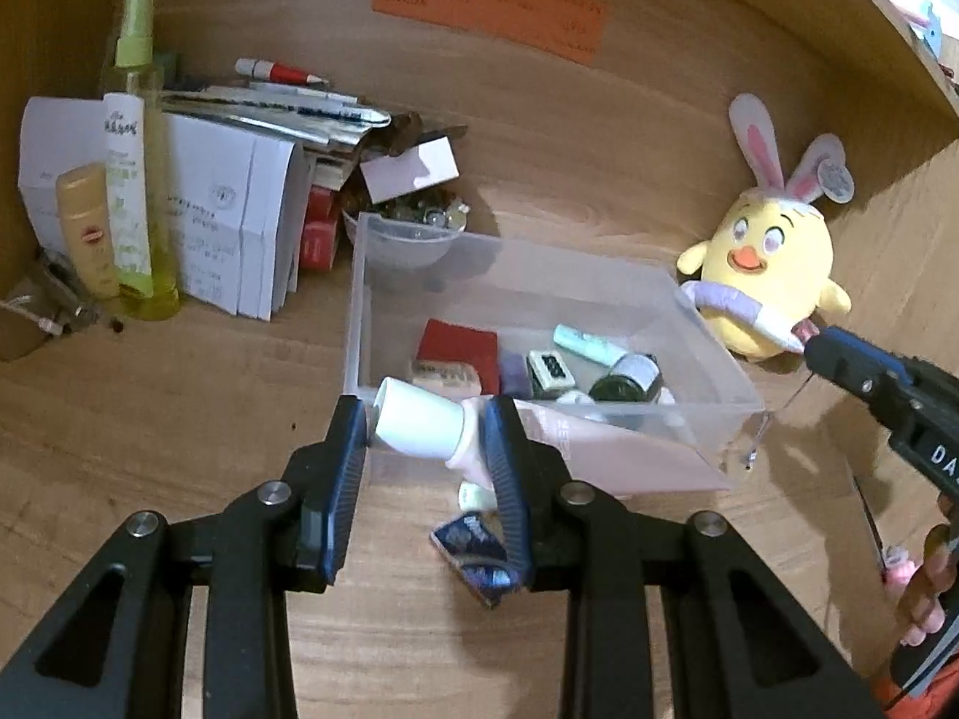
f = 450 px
Moving the center of a region of interest from the yellow chick plush over to the white cap at <417, 421>, is the horizontal move to the right or left? Answer in JSON.
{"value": "left"}

The yellow chick plush never gets reached by a sideways scan starting at the image centre if the scan goes which way, left or right? Answer in JSON.
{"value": "left"}

Which is safer from a crop that removes the top part of the photo, the white cap at <417, 421> or the yellow chick plush? Answer in JSON.
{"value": "the white cap"}

If your eyes travel up the frame, which of the yellow chick plush or the white cap at <417, 421> is the final one they meet? Answer in JSON.
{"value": "the yellow chick plush"}

If the two objects were slid sideways until they lined up along the camera's line of sight, which would be blocked from view, the yellow chick plush or the white cap at <417, 421>? Answer in JSON.
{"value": "the yellow chick plush"}

Would a camera move just long enough to touch the white cap at <417, 421> be too short to touch the yellow chick plush? Answer in JSON.
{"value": "yes"}

